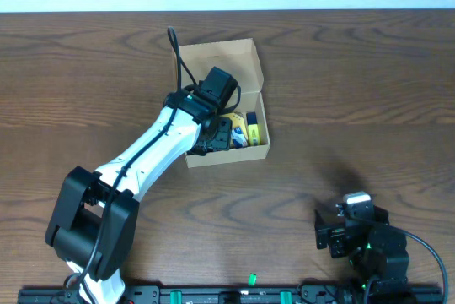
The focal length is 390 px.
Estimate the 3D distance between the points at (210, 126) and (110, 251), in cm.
25.2
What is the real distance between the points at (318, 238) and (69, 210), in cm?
47.9
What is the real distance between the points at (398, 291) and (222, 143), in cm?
40.2
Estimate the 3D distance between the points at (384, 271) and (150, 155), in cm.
39.6
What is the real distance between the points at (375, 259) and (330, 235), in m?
0.117
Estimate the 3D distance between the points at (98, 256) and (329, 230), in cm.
44.6
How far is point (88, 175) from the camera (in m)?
0.463
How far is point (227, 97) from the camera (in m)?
0.687
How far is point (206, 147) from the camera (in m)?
0.783
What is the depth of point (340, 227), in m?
0.723
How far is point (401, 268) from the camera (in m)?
0.586
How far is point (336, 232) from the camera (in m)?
0.718
